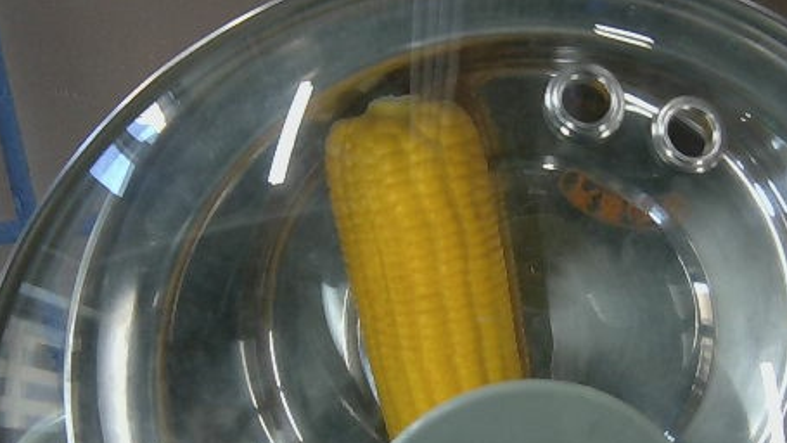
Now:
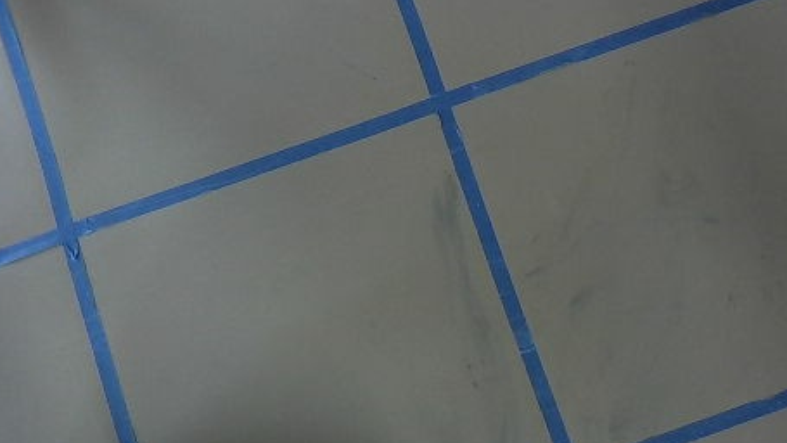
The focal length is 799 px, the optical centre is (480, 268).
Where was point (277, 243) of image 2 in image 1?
out of view
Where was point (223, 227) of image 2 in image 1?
out of view
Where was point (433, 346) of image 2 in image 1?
out of view
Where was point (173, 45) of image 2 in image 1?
out of view
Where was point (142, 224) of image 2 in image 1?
out of view
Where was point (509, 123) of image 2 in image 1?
out of view
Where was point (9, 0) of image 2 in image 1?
out of view
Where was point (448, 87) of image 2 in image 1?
out of view
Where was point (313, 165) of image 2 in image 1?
out of view
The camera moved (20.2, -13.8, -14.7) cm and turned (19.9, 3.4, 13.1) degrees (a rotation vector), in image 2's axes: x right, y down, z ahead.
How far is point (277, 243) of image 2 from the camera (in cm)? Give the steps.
In image 1: out of view, so can't triangulate
Depth ≈ 48.4 cm
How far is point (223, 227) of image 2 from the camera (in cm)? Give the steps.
In image 1: out of view, so can't triangulate
Depth ≈ 48.6 cm
